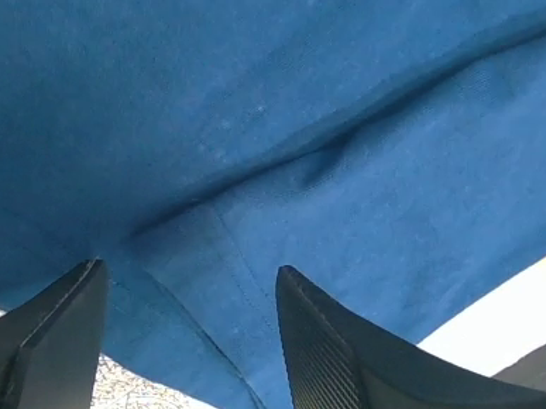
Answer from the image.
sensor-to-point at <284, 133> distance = 160 mm
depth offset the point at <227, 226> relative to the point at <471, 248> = -75 mm
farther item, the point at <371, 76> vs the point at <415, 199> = the point at <415, 199>
